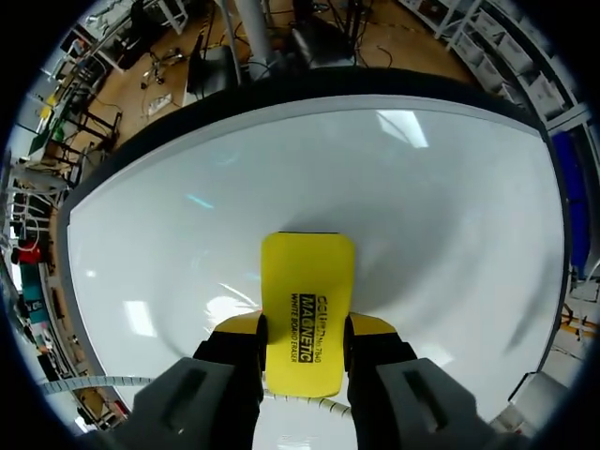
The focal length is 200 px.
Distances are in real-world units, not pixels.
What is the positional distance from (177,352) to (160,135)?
208mm

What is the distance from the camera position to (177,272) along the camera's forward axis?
0.131m

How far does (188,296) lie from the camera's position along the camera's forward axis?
130mm

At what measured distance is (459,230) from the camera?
0.401 ft

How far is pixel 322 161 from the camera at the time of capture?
0.129 meters

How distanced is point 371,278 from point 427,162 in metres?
0.098

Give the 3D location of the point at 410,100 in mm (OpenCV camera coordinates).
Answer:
(92, -113, 128)

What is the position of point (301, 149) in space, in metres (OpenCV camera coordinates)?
(-0.002, -0.056, 0.130)

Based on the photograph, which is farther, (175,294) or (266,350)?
(175,294)

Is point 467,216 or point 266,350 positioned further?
point 467,216

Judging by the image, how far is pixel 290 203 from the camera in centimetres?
12.9

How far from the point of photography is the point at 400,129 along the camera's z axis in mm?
128

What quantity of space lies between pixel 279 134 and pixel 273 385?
17.0 centimetres

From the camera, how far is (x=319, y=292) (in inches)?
3.66

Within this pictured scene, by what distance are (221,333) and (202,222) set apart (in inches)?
3.42

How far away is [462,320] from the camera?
118mm

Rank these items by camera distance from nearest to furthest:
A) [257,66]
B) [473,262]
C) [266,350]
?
[266,350] → [473,262] → [257,66]

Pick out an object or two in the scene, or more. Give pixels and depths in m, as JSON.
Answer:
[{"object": "whiteboard", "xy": [441, 216], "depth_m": 0.124}, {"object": "yellow eraser", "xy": [307, 277], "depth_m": 0.094}]
